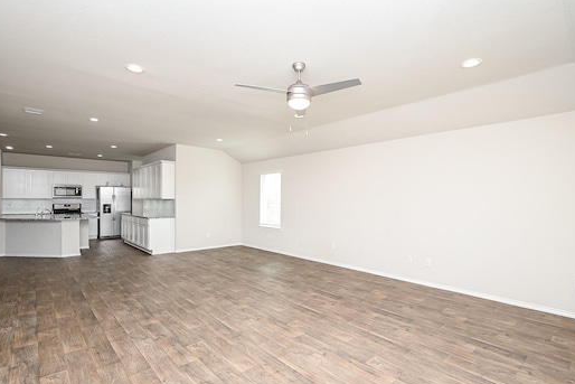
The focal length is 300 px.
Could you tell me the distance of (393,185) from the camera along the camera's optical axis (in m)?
5.31

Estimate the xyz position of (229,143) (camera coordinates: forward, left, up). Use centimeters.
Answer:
(740, 140, 117)

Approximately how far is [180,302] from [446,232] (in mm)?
4049

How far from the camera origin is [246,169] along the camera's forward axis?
8.71m

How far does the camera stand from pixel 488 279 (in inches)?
163

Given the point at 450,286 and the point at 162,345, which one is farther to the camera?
the point at 450,286

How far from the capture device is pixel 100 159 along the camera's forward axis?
413 inches

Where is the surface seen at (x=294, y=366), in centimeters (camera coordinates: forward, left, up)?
(244, -6, -145)

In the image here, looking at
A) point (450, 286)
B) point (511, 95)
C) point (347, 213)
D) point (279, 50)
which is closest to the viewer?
point (279, 50)

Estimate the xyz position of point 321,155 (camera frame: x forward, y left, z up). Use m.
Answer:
(6.63, -0.76, 0.81)

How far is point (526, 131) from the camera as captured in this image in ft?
12.7

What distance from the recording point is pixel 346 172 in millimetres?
6120

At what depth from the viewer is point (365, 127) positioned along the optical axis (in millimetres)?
5095

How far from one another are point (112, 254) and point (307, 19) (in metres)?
7.26

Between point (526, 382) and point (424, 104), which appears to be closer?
point (526, 382)

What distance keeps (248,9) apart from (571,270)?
14.9ft

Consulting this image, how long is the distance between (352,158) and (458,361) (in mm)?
4079

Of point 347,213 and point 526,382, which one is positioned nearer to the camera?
point 526,382

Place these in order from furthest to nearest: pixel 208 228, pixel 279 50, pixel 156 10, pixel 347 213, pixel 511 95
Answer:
pixel 208 228 > pixel 347 213 > pixel 511 95 > pixel 279 50 > pixel 156 10

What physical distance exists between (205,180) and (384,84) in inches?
230

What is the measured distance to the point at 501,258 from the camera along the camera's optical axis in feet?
13.3

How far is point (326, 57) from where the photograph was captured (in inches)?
109

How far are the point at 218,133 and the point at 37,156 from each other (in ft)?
24.1
